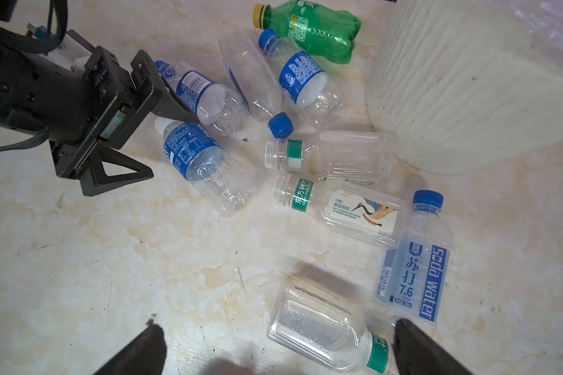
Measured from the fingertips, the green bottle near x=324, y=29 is 370 mm away.
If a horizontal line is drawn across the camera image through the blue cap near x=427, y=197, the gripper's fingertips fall below it.
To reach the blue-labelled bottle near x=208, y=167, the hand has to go left.
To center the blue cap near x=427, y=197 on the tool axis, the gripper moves 189 mm right and 43 mm down.
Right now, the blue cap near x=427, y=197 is 279 mm from the gripper tips.
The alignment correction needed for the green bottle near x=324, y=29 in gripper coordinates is 70 mm right and 138 mm up.
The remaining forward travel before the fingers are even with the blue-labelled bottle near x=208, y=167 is 244 mm.
